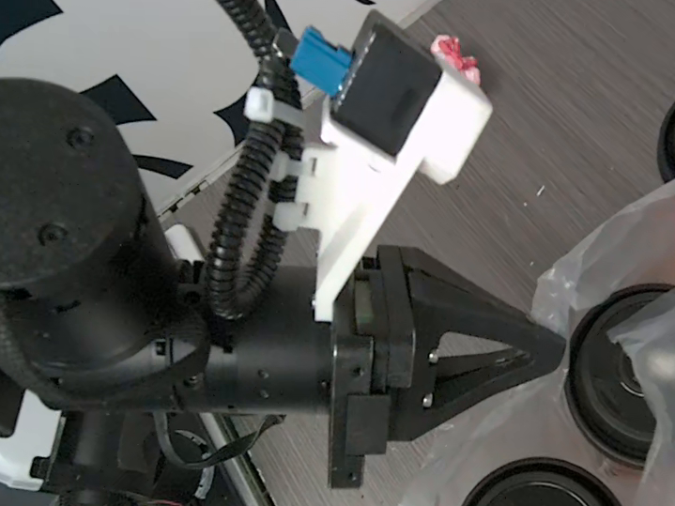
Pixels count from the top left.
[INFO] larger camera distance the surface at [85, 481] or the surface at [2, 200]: surface at [85, 481]
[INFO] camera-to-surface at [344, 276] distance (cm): 22.6
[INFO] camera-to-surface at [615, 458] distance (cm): 27.2
